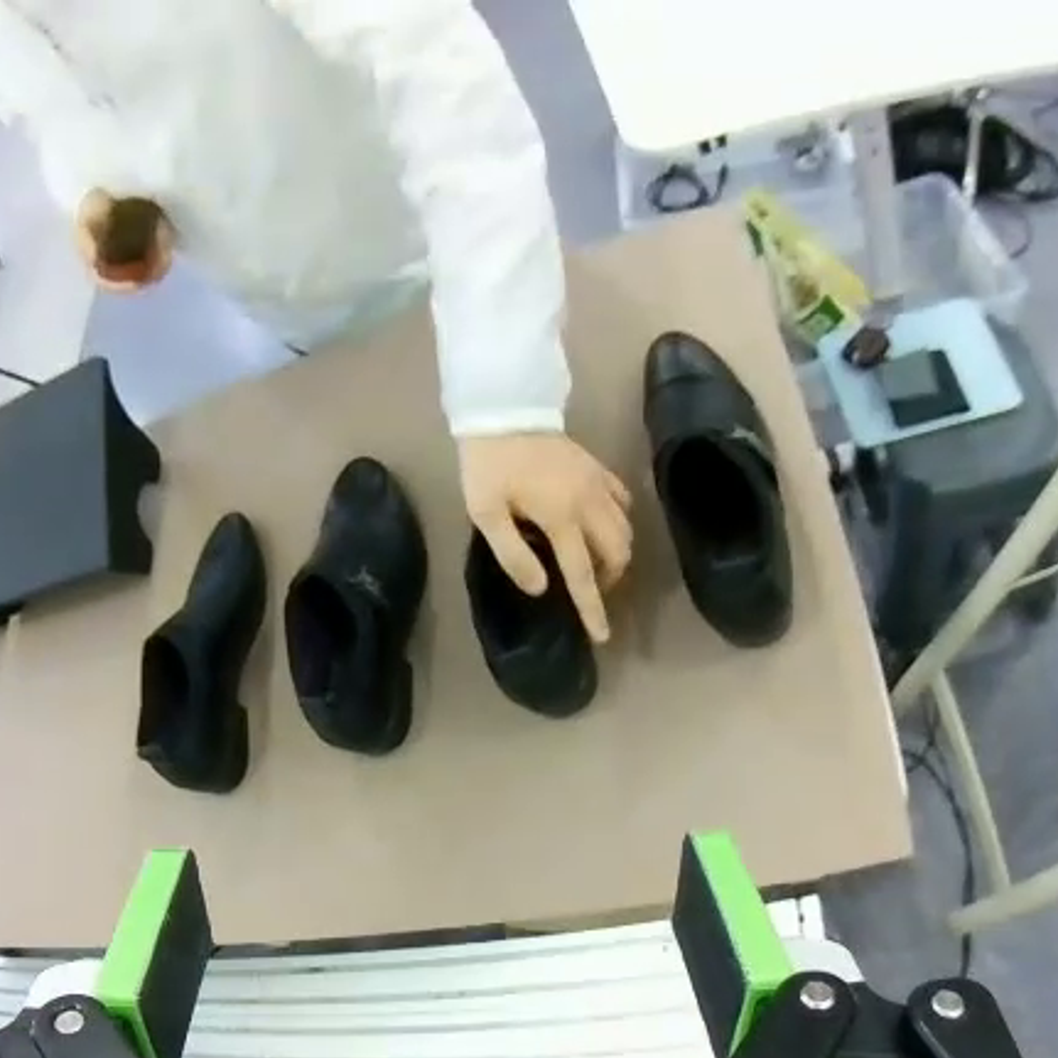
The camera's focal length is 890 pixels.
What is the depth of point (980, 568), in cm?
115.8
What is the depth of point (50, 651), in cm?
94.9
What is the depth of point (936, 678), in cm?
122.0
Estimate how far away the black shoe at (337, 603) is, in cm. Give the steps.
Actual size ≈ 10.4 cm
Edges: (288, 598), (415, 611)
Apparent size = √((415 − 288)² + (611 − 598)²) = 128 px
Depth = focal length × actual size / apparent size = 890 × 10.4 / 128 = 72.3 cm
